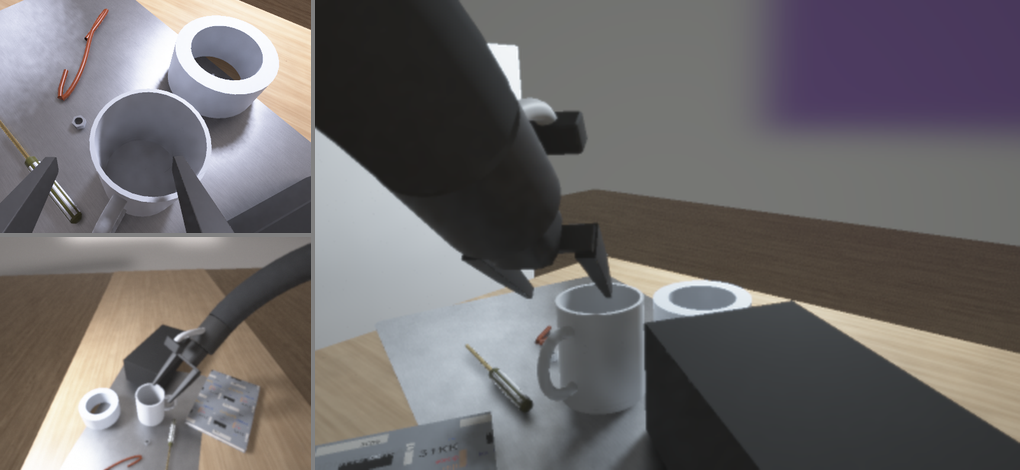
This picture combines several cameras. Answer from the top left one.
I need to center on the roll of tape seen at (227, 48). Shift left or right? Return JSON. Answer: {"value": "right"}
Project the fingertip-to-roll of tape seen at (227, 48) vector onto the approach axis: how long is it? In mm, please. A rough figure will do. Return JSON. Answer: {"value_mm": 189}
Identify whether the end effector should move up or down in the wrist image to point at the roll of tape seen at (227, 48). Return JSON. Answer: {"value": "up"}
